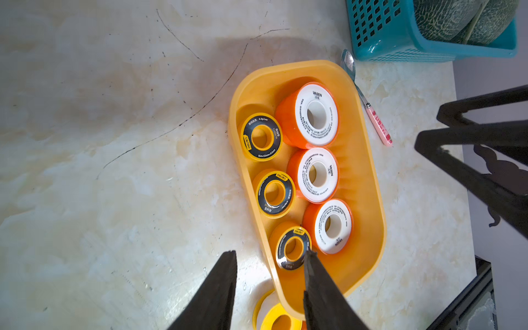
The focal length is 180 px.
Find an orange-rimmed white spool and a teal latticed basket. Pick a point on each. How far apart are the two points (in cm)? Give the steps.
Orange-rimmed white spool: at (305, 121), depth ≈ 20.0 cm
Teal latticed basket: at (387, 38), depth ≈ 24.8 cm
Gap across the image ≈ 16.7 cm
Depth gap = 24.8 - 20.0 = 4.8 cm
Distance = √(gap across the image² + depth gap²) = √(16.7² + 4.8²) = 17.4 cm
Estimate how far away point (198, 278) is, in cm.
20.2
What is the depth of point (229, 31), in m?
0.220
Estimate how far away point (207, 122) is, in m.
0.208
